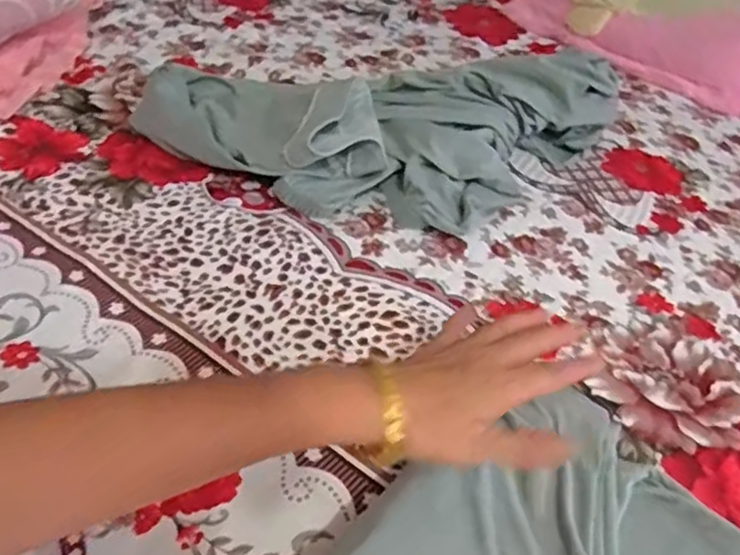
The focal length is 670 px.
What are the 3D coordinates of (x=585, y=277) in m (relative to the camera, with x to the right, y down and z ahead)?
(0.188, 0.000, 0.585)

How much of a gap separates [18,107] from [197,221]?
25.1 cm

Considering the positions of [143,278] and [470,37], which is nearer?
[143,278]

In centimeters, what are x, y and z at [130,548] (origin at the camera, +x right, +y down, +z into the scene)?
(-13.6, 15.4, 38.0)

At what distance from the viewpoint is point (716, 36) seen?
0.84 m

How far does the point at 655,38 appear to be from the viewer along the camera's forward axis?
853mm

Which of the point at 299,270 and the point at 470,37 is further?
the point at 470,37

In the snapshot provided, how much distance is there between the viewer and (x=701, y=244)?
0.63m

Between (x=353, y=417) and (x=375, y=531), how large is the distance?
7.4cm

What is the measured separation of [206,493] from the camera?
40.2 centimetres

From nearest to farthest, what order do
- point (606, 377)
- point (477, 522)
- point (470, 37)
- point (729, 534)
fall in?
point (477, 522)
point (729, 534)
point (606, 377)
point (470, 37)

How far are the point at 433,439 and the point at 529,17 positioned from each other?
734mm

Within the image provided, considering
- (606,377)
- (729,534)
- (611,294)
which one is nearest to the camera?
(729,534)

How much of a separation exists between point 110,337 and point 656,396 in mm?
408

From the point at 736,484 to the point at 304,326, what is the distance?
12.69 inches

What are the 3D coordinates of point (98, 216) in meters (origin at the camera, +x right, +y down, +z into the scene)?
(-0.232, -0.052, 0.572)

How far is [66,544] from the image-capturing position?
37.8 centimetres

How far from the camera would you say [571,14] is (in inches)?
34.83

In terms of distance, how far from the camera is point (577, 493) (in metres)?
0.41

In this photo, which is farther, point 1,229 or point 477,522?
point 1,229

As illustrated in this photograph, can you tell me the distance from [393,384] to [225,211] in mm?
304

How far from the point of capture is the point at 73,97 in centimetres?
69.1

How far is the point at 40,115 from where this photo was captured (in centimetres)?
65.9
